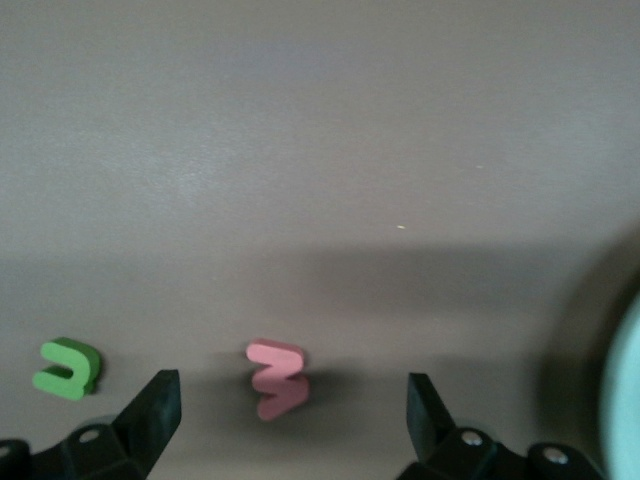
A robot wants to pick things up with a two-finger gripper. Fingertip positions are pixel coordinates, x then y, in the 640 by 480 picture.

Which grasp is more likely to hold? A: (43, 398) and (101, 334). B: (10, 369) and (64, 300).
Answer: A

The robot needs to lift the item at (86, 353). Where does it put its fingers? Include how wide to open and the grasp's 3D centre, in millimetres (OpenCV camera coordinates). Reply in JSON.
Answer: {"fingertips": [[25, 349], [120, 382]], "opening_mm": 47, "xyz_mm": [-117, 58, 179]}

